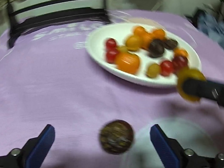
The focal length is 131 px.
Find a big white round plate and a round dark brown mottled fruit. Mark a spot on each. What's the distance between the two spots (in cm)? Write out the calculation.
Big white round plate: at (99, 60), depth ≈ 20.2 cm
Round dark brown mottled fruit: at (116, 136), depth ≈ 13.7 cm
Offset across the image ≈ 9.9 cm
Depth offset = 20.2 − 13.7 = 6.5 cm
Distance = √(offset across the image² + depth offset²) = √(9.9² + 6.5²) = 11.8 cm
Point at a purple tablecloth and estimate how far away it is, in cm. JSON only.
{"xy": [28, 82], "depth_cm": 21.6}
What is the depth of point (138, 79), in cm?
17.5
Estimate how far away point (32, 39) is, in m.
0.338
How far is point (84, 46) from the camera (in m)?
0.294
